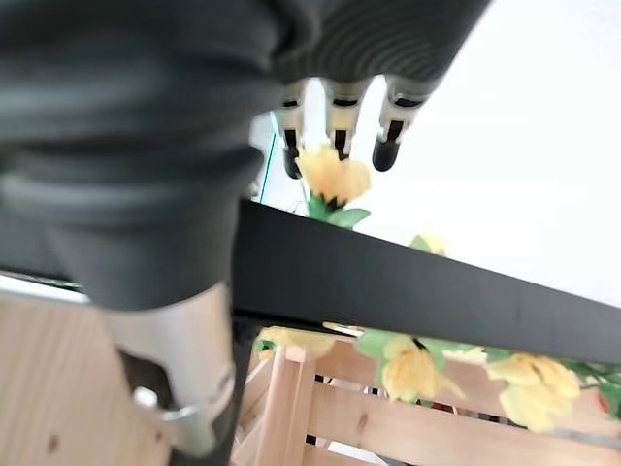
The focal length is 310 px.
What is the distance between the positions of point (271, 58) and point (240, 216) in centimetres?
5.3

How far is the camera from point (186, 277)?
6.1 cm

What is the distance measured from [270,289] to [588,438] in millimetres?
473

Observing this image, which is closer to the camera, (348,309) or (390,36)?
(390,36)

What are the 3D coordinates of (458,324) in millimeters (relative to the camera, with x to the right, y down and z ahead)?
(71, 34, 134)

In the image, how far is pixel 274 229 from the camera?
105mm

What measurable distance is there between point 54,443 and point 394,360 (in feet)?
0.45

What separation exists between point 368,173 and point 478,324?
91mm

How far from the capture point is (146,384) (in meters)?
0.07

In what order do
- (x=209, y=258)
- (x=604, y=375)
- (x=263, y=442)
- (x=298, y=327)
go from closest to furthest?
(x=209, y=258) < (x=298, y=327) < (x=604, y=375) < (x=263, y=442)

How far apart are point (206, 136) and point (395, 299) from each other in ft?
0.33

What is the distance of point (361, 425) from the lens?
16.01 inches

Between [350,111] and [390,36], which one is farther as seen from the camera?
[350,111]

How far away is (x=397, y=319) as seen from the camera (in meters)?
0.12

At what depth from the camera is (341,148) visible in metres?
0.16

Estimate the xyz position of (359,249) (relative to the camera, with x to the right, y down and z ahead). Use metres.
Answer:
(0.025, 0.000, 0.120)

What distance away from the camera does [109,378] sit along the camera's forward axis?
0.10 metres

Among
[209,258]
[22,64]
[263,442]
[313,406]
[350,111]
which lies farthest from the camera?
[313,406]

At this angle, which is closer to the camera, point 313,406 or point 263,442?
point 263,442

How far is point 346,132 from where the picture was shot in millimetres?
152

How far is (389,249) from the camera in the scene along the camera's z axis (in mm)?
127

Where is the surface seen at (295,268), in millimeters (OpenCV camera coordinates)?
(0, 7, 105)

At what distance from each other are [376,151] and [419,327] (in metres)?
0.10
